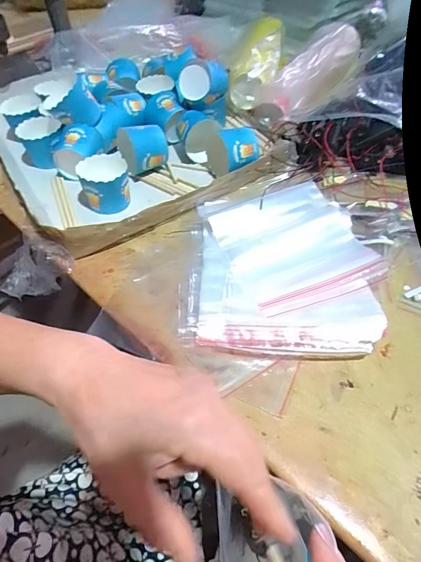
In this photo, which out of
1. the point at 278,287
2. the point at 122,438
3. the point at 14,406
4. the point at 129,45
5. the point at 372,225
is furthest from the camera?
the point at 14,406

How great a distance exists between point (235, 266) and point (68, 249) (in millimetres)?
176

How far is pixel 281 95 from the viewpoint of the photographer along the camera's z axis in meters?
0.492

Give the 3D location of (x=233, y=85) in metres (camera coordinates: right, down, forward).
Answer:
(0.034, -0.289, 0.529)

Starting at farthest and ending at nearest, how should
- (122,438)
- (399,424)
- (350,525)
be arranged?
(399,424)
(350,525)
(122,438)

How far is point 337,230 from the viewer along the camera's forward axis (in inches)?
14.93

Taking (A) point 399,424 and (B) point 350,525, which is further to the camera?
(A) point 399,424

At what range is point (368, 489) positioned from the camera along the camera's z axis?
24.3 cm

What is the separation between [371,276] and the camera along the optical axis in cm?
33.6

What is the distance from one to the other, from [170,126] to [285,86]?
166 mm

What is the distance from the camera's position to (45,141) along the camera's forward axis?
1.524ft

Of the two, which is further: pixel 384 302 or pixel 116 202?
pixel 116 202

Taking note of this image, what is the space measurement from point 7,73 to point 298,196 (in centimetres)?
63.2

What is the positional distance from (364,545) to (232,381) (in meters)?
0.134

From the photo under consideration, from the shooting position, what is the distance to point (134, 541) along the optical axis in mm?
364

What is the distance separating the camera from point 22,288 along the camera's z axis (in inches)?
17.37

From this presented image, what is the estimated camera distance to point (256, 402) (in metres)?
0.284

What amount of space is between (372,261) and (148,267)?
22.4 cm

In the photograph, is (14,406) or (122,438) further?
(14,406)

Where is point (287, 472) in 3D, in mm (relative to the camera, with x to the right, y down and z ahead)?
(54, 134, 250)

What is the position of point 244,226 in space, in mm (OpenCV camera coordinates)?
(37, -59, 393)

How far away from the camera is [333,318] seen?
30.9 centimetres

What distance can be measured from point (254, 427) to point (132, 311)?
0.501ft
